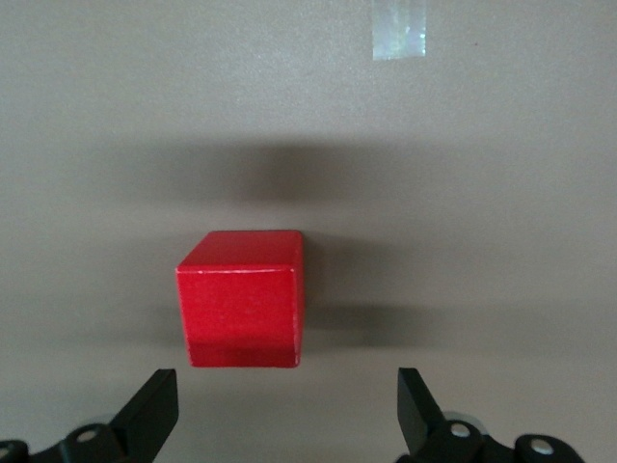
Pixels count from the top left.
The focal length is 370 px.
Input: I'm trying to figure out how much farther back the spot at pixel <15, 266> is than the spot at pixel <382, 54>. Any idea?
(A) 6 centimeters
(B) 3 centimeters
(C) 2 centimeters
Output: B
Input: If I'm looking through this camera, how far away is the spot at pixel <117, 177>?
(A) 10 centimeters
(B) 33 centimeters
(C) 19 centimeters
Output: C
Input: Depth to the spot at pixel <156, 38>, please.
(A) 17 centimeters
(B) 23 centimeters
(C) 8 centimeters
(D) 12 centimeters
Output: A
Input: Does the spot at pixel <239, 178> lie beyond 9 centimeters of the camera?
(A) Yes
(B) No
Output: A
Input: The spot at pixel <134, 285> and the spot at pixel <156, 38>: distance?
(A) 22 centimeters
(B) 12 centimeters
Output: B
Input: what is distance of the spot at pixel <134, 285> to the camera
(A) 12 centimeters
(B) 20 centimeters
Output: B
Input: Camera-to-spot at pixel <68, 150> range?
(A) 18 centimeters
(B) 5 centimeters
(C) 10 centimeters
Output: A
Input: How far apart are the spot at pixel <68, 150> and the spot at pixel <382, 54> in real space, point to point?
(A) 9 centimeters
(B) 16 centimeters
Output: B
